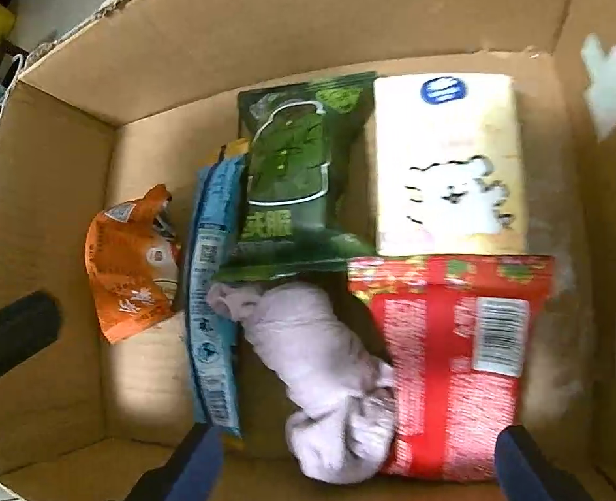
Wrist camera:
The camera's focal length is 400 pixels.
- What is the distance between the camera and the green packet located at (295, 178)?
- 17.6 cm
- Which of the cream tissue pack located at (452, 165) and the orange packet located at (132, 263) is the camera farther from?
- the orange packet
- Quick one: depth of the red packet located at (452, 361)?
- 14.0 cm
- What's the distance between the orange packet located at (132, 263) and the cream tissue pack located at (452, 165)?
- 17.1 cm
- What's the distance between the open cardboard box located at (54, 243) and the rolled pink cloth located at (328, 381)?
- 20.2 cm
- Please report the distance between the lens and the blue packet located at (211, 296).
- 19.6 cm
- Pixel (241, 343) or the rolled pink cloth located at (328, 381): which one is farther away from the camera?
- pixel (241, 343)
